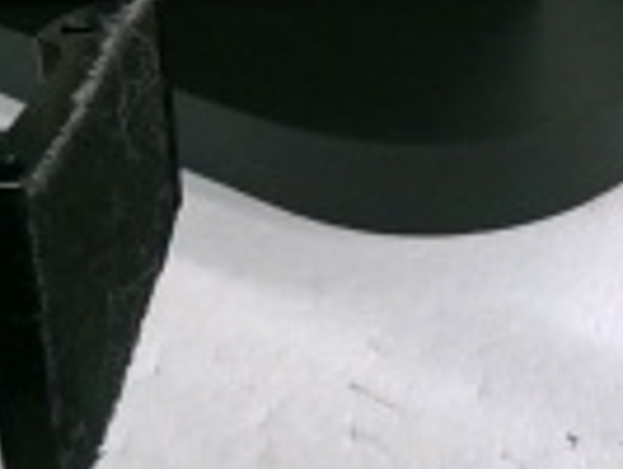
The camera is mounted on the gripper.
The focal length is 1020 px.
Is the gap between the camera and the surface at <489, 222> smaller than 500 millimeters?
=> Yes.
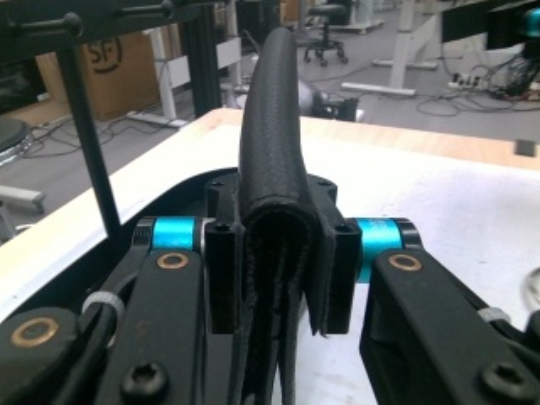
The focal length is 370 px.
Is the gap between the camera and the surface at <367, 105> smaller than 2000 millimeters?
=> No.
